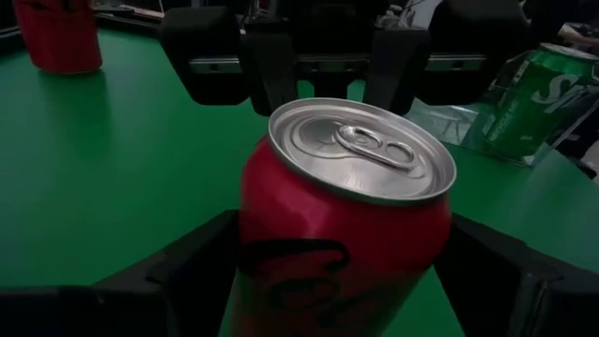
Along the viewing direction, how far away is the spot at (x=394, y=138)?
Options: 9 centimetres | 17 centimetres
9 centimetres
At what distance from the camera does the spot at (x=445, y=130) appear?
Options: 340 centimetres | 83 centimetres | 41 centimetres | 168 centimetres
41 centimetres
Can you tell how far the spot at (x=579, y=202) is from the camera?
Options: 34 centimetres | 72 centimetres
34 centimetres
